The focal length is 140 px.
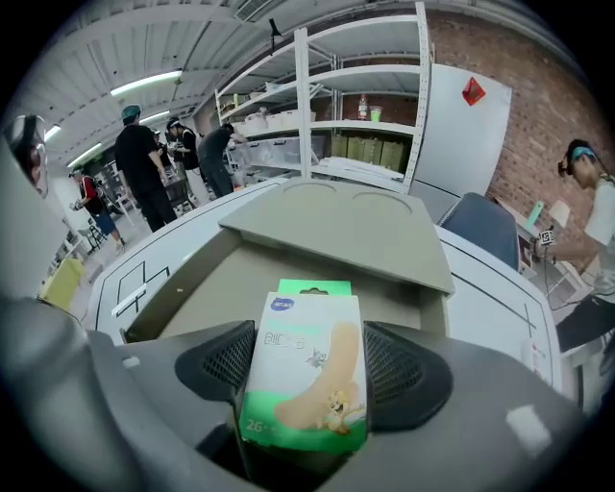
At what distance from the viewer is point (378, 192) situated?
20.3cm

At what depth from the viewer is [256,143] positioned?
5.076ft

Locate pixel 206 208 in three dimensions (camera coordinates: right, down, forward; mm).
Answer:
(-253, -105, 314)

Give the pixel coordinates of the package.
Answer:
[306, 370]

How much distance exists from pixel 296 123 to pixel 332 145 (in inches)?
17.24

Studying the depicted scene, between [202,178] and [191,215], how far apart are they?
8.083ft

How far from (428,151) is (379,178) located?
17.00 inches

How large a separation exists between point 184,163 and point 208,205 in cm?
233.7

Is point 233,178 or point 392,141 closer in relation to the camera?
point 392,141

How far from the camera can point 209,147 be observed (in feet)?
4.395

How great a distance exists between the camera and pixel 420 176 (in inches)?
32.86

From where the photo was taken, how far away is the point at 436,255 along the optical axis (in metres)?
0.108

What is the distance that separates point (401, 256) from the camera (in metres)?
0.112

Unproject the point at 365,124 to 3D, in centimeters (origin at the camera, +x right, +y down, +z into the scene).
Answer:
(43.4, -93.3, 83.8)

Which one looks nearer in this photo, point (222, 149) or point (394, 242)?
point (394, 242)

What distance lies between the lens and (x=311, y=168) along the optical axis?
1395mm

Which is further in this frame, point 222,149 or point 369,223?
point 222,149

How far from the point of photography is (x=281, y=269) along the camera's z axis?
0.492ft
